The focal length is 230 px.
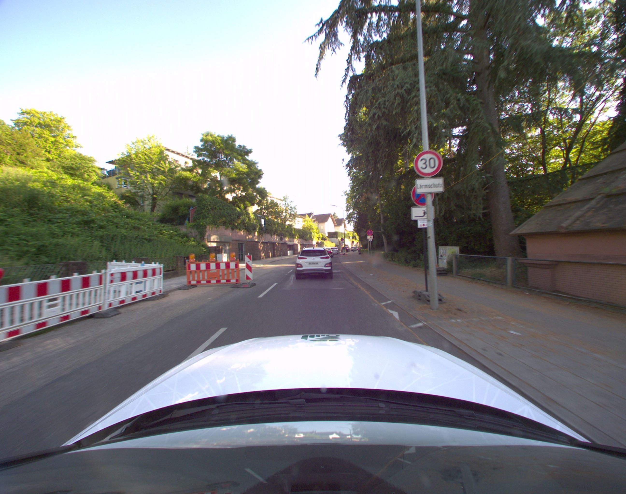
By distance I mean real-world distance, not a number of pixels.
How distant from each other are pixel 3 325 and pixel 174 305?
3.17 m

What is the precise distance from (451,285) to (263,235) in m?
29.0

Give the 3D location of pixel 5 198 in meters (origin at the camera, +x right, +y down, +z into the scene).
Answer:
(-15.05, -2.26, 11.31)

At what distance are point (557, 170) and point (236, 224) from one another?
24.2 meters

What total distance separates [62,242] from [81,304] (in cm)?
596

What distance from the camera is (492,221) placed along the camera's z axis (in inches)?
396

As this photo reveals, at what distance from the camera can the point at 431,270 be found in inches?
408

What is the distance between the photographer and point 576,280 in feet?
20.0

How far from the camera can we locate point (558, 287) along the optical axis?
6536 millimetres

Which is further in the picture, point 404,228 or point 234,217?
point 234,217

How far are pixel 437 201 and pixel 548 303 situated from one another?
5.94 m

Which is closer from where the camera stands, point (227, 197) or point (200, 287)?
point (200, 287)

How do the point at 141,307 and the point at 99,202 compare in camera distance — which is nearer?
the point at 141,307

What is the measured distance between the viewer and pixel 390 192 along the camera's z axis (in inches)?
582

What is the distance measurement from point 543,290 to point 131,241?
18695 mm

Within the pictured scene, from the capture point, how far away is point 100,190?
2207 cm

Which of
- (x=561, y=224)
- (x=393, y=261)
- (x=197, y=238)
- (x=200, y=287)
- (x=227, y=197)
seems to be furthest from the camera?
(x=227, y=197)

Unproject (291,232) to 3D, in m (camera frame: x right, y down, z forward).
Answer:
(-5.45, -2.69, 49.07)

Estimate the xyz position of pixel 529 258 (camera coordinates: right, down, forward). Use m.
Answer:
(6.36, 0.38, 7.01)

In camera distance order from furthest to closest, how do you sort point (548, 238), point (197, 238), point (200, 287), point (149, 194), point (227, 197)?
point (227, 197) → point (149, 194) → point (197, 238) → point (200, 287) → point (548, 238)

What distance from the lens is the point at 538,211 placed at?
750cm

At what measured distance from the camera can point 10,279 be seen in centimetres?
610

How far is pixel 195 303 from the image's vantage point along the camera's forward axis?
6.64 metres
